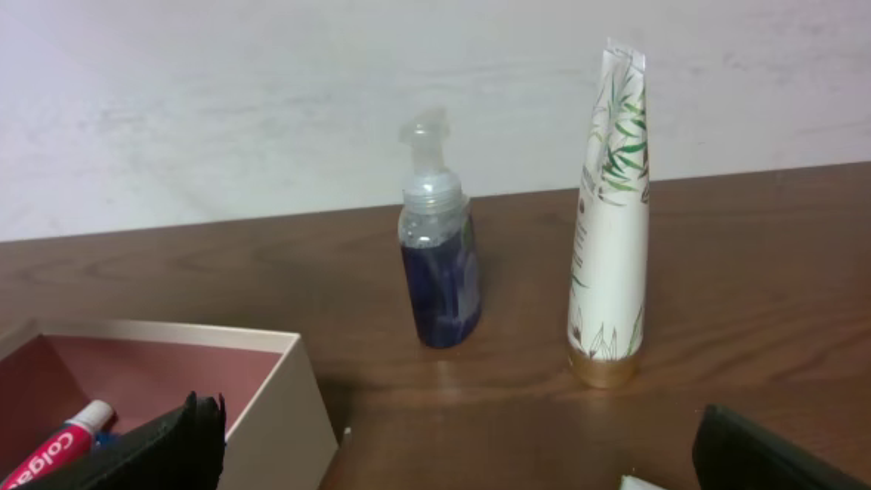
What is the forward (approach-axis) distance from the jaw tips to the bottle at (436, 230)?
[1] 9.2 in [2] 6.4 in
Answer:
[1]
Give the horizontal offset in the image from the fingertips to the bottle at (436, 230). (in inches)
Answer:
0.6 in left.
